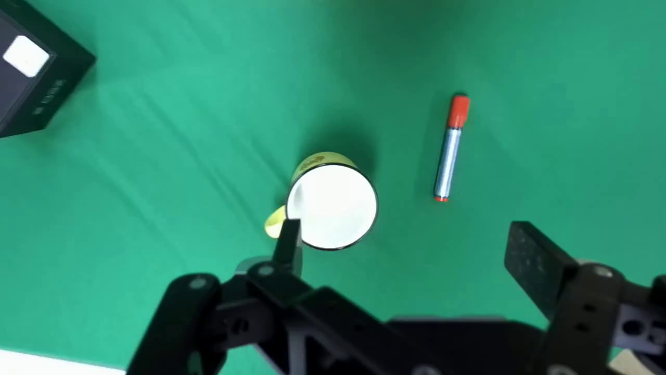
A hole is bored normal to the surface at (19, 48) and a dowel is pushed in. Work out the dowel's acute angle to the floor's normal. 5°
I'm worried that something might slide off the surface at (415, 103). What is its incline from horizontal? 0°
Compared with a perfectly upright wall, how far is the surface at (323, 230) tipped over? 37°
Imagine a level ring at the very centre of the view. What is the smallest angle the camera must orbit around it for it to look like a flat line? 72°
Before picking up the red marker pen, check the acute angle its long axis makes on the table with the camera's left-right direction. 82°
